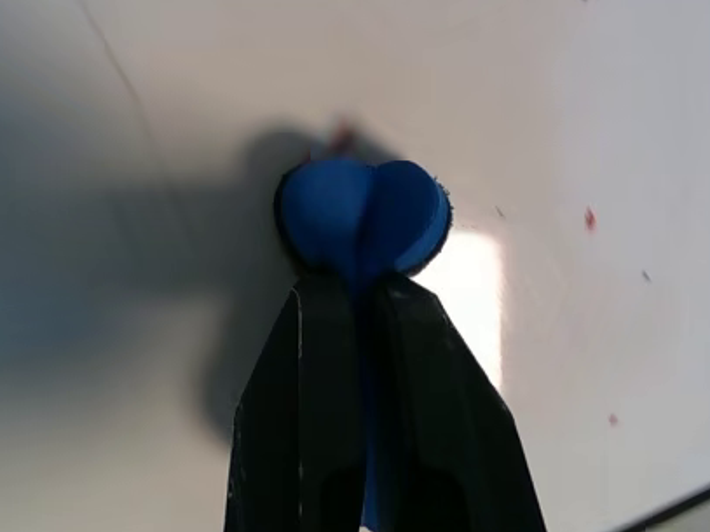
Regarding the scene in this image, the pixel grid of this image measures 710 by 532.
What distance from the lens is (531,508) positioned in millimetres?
80

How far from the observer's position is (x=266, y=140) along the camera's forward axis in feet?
0.485

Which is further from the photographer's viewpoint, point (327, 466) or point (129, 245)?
point (129, 245)

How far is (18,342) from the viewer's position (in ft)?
0.453

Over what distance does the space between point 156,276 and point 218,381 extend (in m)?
0.030

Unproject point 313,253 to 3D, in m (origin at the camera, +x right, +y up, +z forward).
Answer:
(-0.008, 0.002, 0.124)

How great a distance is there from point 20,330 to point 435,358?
90 millimetres

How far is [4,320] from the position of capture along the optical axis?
5.33 inches

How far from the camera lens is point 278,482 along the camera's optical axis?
0.078m

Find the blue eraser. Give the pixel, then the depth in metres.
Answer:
(363, 218), 0.124 metres

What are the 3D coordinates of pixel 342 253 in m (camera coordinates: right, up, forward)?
(-0.002, 0.002, 0.123)

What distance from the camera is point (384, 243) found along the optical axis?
0.399 ft

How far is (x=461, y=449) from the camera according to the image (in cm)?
8.4

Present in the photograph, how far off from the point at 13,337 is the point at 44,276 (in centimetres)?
1.5

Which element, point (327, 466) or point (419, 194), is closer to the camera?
point (327, 466)

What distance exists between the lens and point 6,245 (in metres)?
0.131

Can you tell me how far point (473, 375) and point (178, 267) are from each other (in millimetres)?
77
